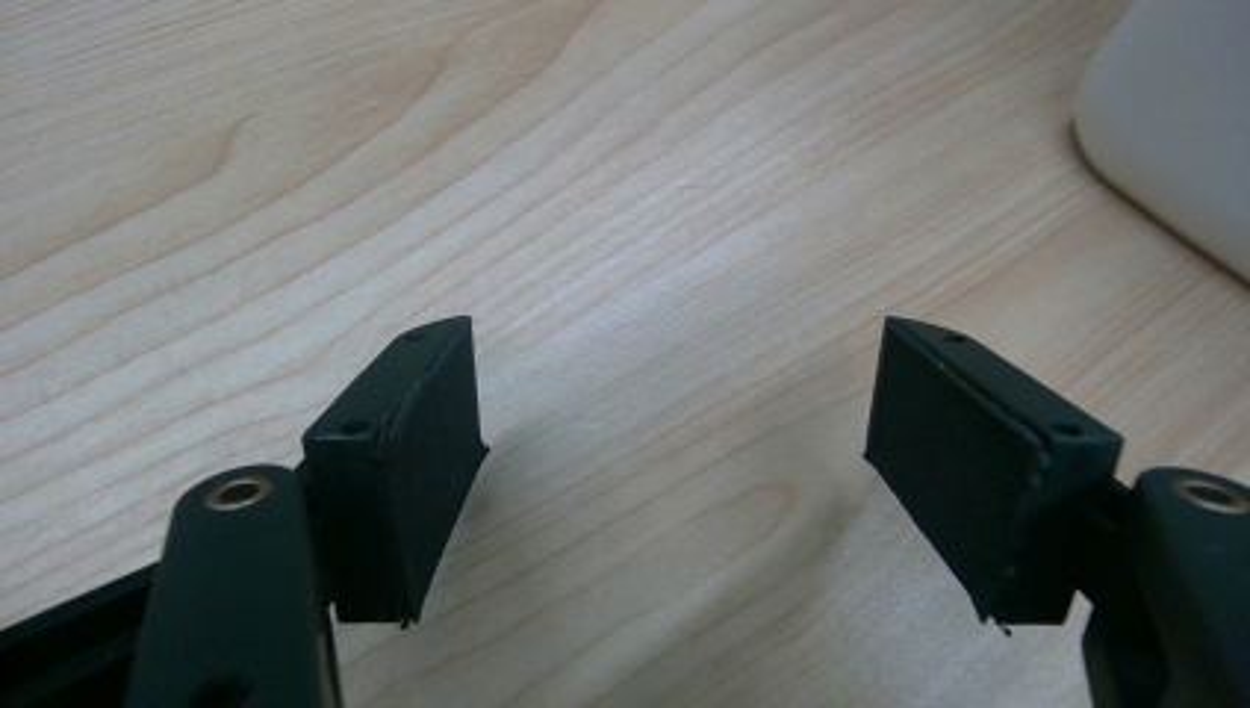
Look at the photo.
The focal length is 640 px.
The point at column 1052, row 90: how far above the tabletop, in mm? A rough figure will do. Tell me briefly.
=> It's 0 millimeters up.
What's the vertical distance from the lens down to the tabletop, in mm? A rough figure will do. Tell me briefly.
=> It's 108 millimeters up.
